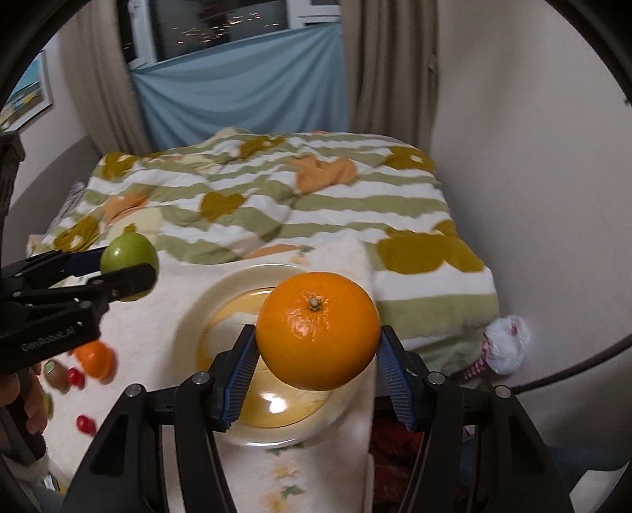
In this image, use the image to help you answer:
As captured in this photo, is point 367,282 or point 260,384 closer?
point 260,384

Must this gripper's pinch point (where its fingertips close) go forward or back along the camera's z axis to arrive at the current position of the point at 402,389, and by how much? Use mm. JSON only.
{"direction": "back", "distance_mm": 57}

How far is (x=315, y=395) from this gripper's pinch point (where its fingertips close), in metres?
0.12

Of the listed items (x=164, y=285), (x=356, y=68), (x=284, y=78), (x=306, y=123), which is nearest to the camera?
(x=164, y=285)

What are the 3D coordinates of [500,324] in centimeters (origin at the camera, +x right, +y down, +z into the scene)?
(48.6, 14.4, 49.3)

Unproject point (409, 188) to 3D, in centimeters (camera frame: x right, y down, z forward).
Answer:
(29.1, -25.4, 69.2)

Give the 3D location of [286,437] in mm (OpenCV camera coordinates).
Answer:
(-25, 140, 167)

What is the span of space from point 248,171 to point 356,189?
16.70 inches

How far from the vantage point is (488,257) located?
0.65 m

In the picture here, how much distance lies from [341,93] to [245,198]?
915mm

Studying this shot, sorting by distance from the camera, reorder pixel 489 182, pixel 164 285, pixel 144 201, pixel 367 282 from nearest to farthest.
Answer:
pixel 367 282 → pixel 164 285 → pixel 489 182 → pixel 144 201

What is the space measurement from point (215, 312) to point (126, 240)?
0.504 ft

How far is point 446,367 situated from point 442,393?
1.820 feet

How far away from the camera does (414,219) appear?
623mm

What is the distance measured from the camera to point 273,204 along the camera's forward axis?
650mm

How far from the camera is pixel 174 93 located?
3.250 feet

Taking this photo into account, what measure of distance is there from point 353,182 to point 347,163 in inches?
3.16

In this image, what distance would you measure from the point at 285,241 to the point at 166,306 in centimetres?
35.4

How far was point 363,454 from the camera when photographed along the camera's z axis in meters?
0.17

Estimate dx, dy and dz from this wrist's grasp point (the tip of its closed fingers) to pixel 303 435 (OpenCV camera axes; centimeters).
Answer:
(-1.1, 9.8, 3.4)

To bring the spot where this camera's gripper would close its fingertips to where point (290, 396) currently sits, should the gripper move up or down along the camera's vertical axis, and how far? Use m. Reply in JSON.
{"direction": "down", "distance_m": 0.086}

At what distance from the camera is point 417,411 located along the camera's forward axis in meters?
0.06

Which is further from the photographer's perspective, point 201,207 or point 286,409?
point 201,207

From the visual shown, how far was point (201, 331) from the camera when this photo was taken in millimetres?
253

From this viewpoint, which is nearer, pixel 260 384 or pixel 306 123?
pixel 260 384

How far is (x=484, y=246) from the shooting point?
2.204ft

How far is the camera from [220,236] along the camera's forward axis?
55.3 cm
